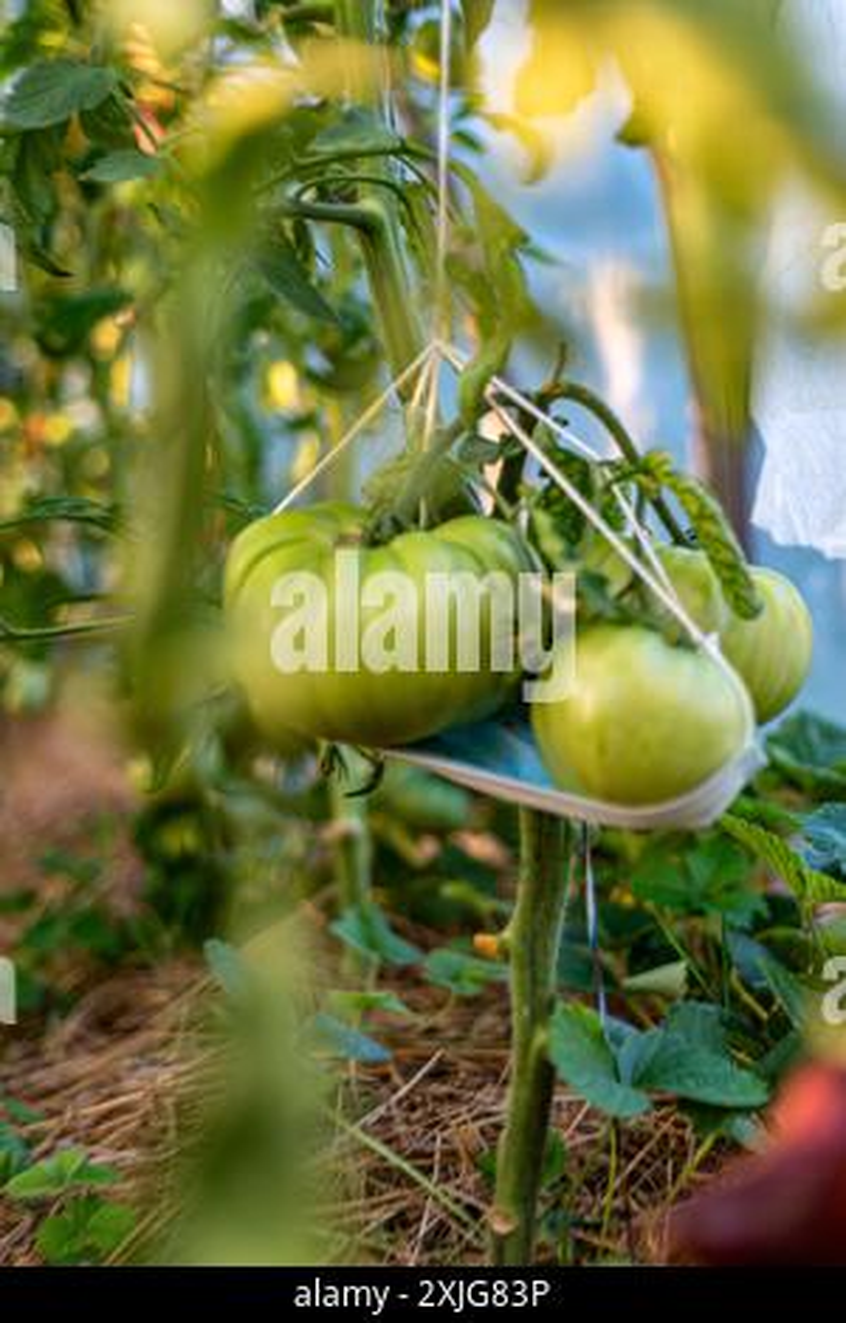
Question: Which is farther from the spot the photo was taken from, the green tomato located at (x=368, y=622) or the young leaf located at (x=697, y=1073)?
A) the young leaf
B) the green tomato
Answer: A) the young leaf

Question: Determine the physical width of the green tomato located at (x=368, y=622).
A) 2.9 cm
B) 4.2 cm
C) 6.1 cm
D) 8.7 cm
Answer: D) 8.7 cm

Question: Estimate the distance between the camera and the plant stem located at (x=531, y=1036).
A) 47.0 cm
B) 78.6 cm
Answer: B) 78.6 cm

Question: How far from the camera would you say the white twine located at (x=356, y=430) is?
A) 35.9 cm
B) 75.9 cm
Answer: B) 75.9 cm

Question: Distance between the plant stem located at (x=531, y=1036) and the white twine located at (x=356, y=430) please
A) 23.0 cm
B) 15.0 cm
Answer: A) 23.0 cm

